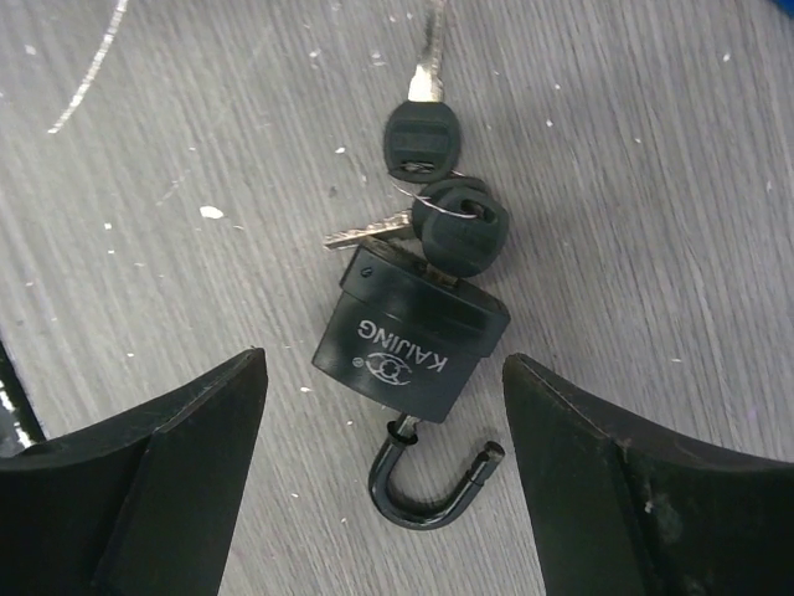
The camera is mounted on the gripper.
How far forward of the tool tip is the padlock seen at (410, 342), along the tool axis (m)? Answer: 0.011
